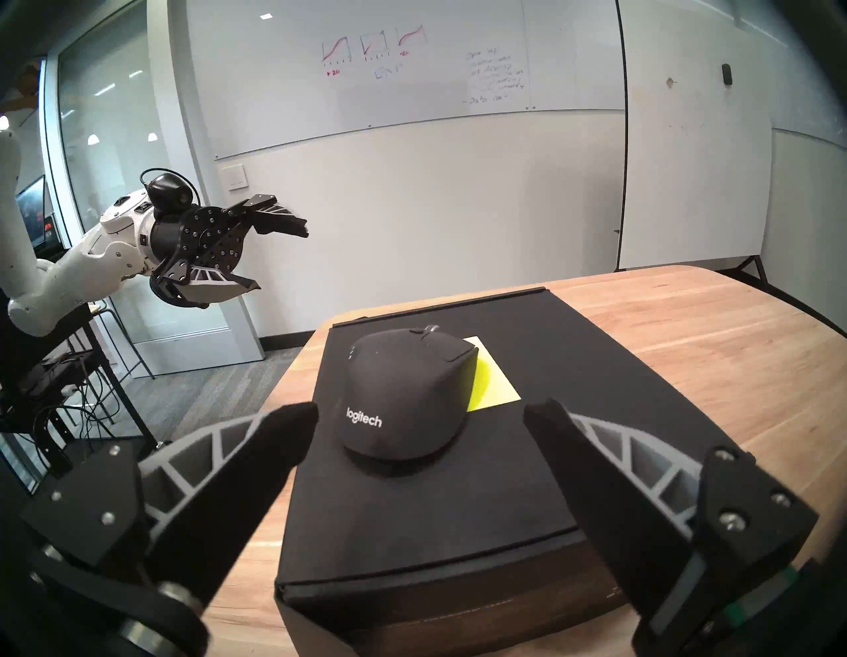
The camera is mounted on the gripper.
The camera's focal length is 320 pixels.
**In this picture, how far from the camera is the mouse near (406, 398)? Report lengths in inches. Roughly is fine. Spell it out.**
Six inches.

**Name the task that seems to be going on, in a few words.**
Picking up a computer mouse

**Tell me if the mouse near (406, 398) would slide into a 4 inches opening without touching the sides. Reply YES or NO.**
YES.

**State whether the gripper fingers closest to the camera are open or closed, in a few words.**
They are open.

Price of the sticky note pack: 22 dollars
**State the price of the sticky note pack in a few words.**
22 dollars

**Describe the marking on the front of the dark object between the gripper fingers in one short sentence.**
It has the word "logitech" printed in white letters.

